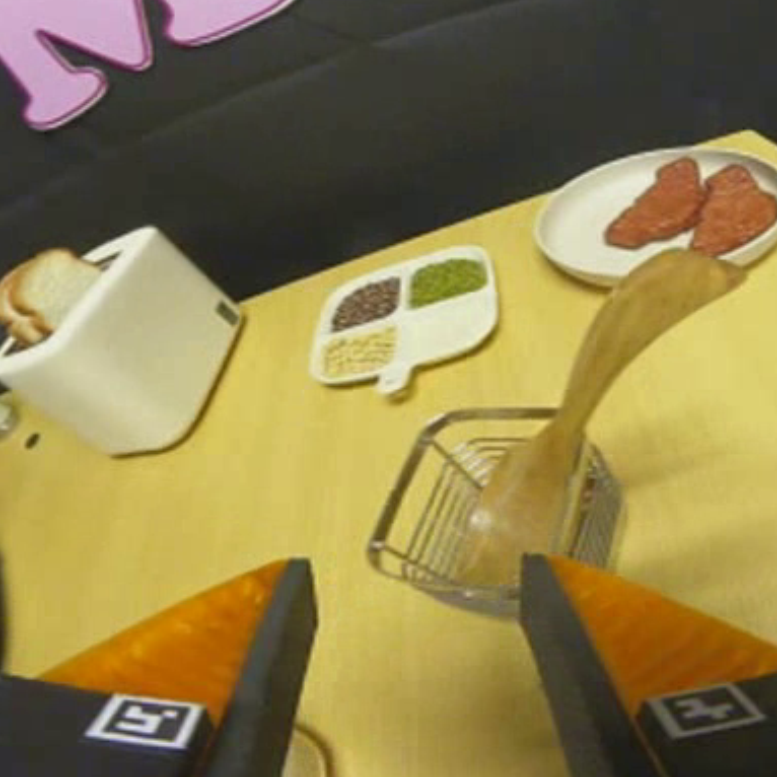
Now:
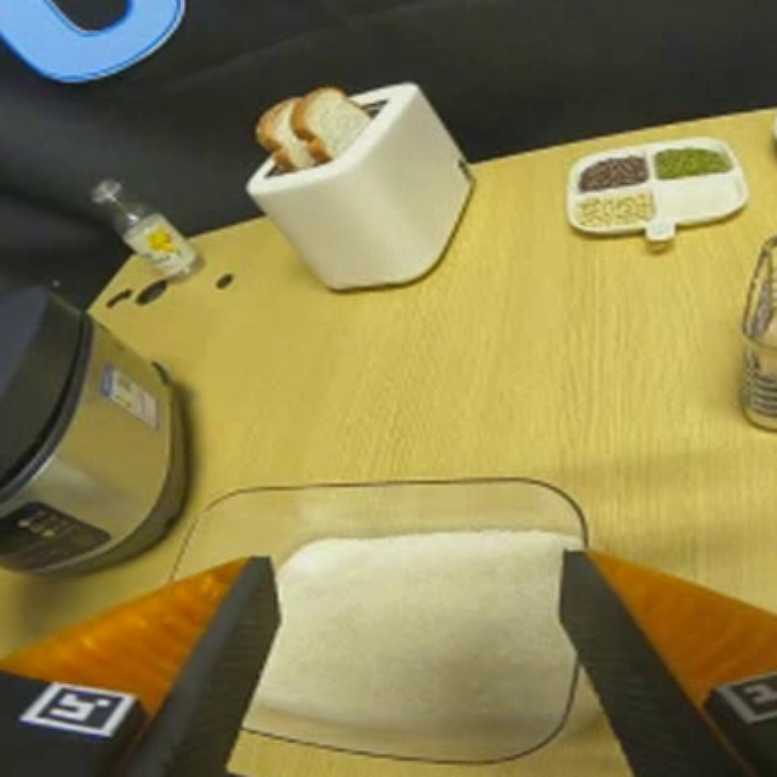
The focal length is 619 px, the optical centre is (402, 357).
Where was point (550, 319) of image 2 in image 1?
[278, 490]
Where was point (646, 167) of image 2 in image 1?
[400, 292]
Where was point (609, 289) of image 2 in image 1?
[345, 449]
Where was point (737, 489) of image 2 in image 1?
[455, 705]
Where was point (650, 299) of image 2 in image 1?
[380, 457]
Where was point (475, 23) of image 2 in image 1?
[227, 139]
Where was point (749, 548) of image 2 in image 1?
[468, 773]
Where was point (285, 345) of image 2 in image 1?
[64, 519]
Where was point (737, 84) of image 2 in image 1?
[527, 160]
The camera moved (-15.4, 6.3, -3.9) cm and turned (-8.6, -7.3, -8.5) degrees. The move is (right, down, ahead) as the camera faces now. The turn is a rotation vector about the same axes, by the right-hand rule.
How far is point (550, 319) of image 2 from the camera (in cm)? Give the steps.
Match in image 1: (278, 490)
Lens distortion: too large to triangulate
Estimated depth ≈ 46.0 cm
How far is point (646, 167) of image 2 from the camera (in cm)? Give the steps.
Match in image 1: (400, 292)
Lens distortion: too large to triangulate
Estimated depth ≈ 52.6 cm
